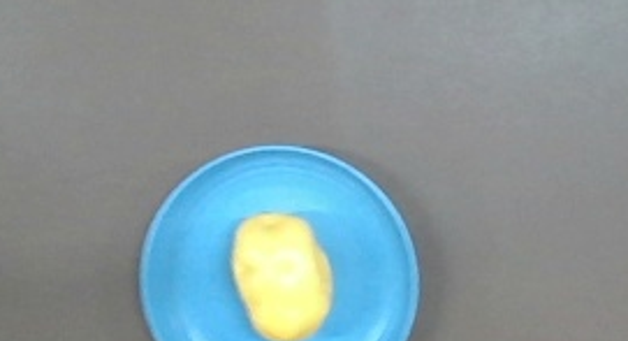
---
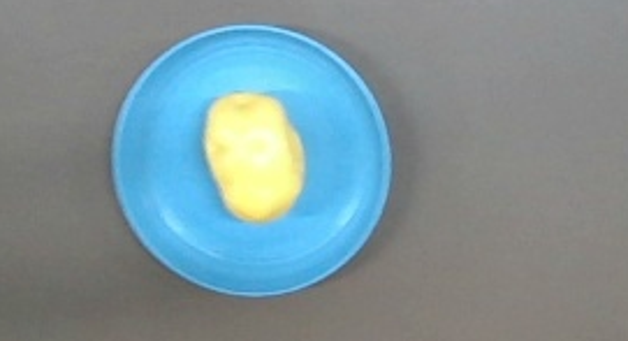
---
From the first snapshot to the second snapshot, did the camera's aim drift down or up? Down
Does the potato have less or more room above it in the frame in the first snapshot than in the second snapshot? More
